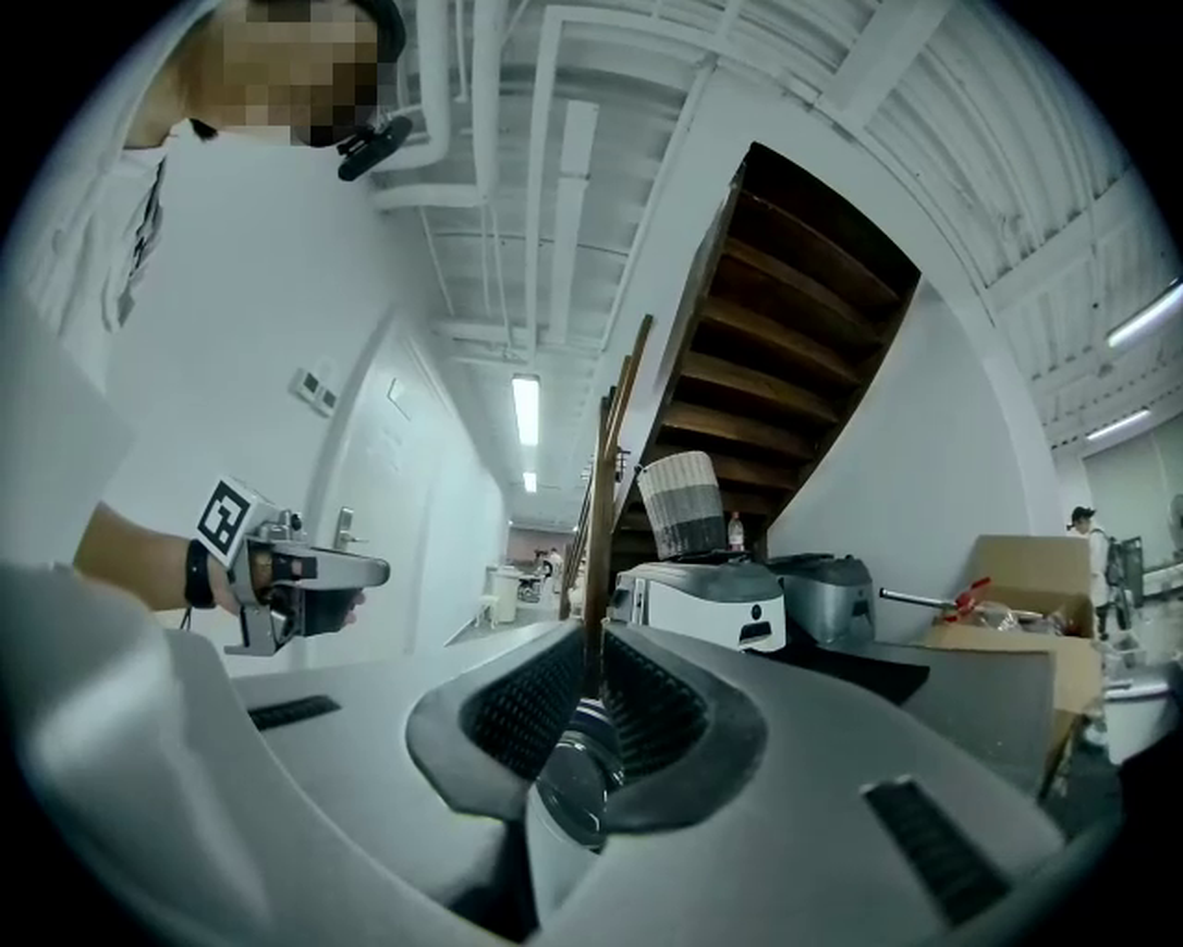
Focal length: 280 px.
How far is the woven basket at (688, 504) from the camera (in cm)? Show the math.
Real span ≈ 32.4 cm
Opposite edges: (648, 515), (720, 497)
Span in the image = √((720 - 648)² + (515 - 497)²) = 74 px
Depth = focal length · real span / span in the image = 280 · 32.4 / 74 = 122.6 cm
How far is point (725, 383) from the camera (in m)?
1.25
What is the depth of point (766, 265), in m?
0.91
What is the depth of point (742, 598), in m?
0.82
